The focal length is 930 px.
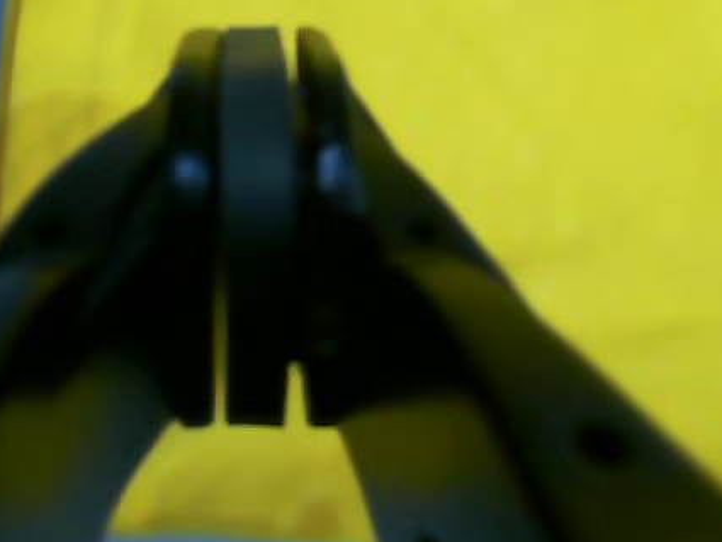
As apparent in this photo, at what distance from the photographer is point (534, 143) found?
178mm

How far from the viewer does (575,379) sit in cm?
7.5

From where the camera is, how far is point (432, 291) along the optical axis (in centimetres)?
8.0

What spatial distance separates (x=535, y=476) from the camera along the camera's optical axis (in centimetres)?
6.6

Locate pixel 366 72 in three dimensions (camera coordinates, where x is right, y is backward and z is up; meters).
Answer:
(0.001, -0.164, 0.036)

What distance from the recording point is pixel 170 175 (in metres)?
0.09

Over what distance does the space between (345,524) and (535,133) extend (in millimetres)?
82

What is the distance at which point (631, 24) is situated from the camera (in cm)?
17.7

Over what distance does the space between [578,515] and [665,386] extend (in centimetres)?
14.2

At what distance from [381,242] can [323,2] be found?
0.284 ft

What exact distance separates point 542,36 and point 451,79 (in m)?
0.02

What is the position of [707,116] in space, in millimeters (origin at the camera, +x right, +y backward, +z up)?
(67, -187, 31)

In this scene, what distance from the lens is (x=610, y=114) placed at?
181mm

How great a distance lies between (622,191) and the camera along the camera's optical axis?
0.610ft

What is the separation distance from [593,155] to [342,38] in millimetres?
55

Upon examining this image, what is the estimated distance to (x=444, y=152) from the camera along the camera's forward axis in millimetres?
172

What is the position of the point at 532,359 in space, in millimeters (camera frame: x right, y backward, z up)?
(13, -75, -6)
